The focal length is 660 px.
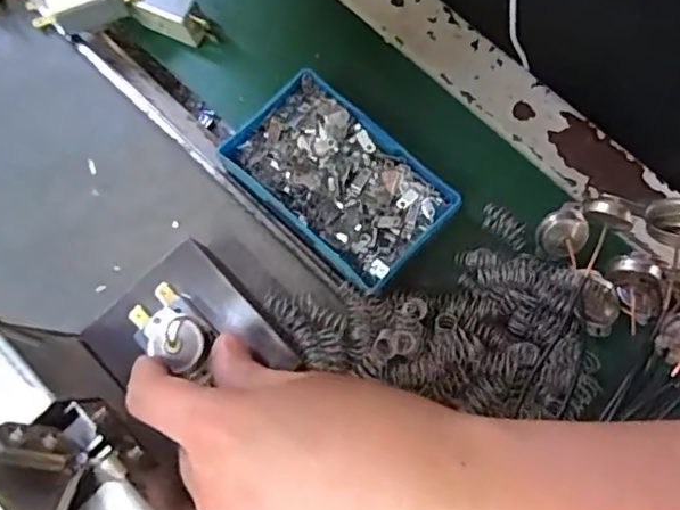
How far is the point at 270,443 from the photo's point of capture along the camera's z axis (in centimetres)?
21.6

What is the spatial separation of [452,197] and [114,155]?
0.179m

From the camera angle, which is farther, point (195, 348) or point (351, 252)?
point (351, 252)

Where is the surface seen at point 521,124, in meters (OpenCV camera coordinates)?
(0.102, -0.073, 0.361)

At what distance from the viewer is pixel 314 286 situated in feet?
1.075

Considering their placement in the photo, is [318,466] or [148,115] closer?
[318,466]

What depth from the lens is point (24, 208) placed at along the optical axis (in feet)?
1.149

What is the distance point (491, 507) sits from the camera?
187 millimetres

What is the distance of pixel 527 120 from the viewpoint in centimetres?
36.2

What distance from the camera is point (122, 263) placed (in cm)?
34.5

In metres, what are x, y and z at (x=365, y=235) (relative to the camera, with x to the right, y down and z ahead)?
(0.014, -0.011, 0.349)

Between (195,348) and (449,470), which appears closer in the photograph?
(449,470)

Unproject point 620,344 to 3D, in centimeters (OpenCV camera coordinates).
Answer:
(14.2, 4.5, 32.2)

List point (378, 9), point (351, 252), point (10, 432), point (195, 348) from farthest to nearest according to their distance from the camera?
point (378, 9), point (351, 252), point (195, 348), point (10, 432)

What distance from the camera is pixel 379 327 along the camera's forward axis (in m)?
0.312

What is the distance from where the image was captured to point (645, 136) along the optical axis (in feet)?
1.084

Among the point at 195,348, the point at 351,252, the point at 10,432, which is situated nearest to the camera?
the point at 10,432

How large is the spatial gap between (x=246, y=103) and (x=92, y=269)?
0.127 meters

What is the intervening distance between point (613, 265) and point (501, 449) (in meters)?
0.153

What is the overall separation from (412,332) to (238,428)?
0.114 m

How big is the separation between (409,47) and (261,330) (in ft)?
0.626

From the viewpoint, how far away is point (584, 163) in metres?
0.354

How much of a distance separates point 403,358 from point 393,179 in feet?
0.334
